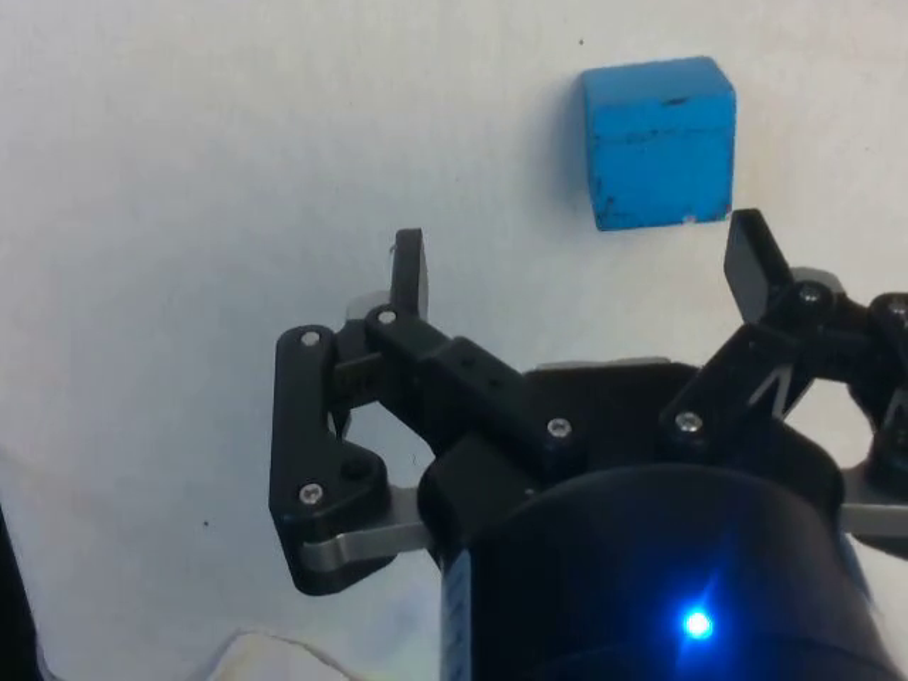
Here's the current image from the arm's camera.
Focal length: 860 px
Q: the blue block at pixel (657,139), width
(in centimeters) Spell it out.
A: Five centimetres.
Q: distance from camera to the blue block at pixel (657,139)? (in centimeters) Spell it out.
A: Thirty-one centimetres.
